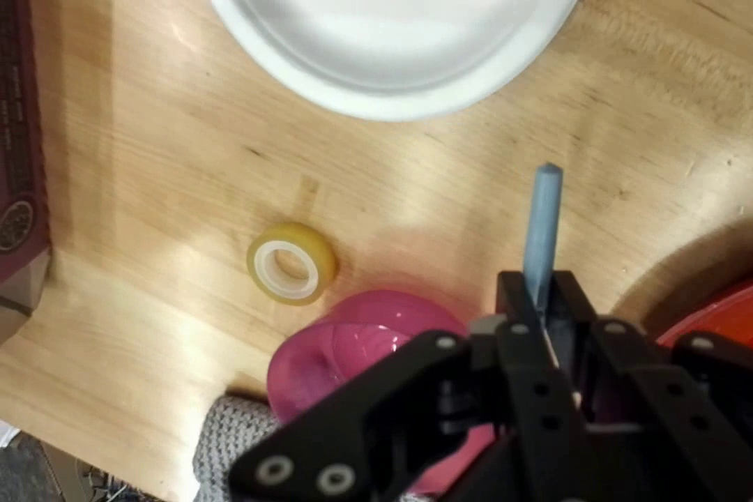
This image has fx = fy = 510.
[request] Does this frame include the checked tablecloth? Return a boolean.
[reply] false
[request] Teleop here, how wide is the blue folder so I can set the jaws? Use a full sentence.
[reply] I can't see the blue folder here.
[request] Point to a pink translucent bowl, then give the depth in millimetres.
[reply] (397, 307), 256mm
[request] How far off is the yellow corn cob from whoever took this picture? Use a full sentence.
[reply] I'd need a view that shows the yellow corn cob, and this one doesn't.
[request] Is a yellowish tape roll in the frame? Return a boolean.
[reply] true
